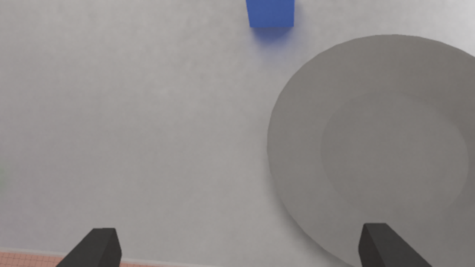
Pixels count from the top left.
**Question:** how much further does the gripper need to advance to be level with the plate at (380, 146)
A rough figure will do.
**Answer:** Approximately 157 mm

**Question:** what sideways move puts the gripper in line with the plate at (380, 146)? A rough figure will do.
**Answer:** 111 mm right

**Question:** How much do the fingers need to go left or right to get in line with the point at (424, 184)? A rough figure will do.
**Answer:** 137 mm right

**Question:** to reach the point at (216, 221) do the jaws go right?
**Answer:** No

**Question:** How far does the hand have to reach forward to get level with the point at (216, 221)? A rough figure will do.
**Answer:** Approximately 124 mm

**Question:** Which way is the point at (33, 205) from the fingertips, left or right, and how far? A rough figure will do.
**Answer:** 169 mm left

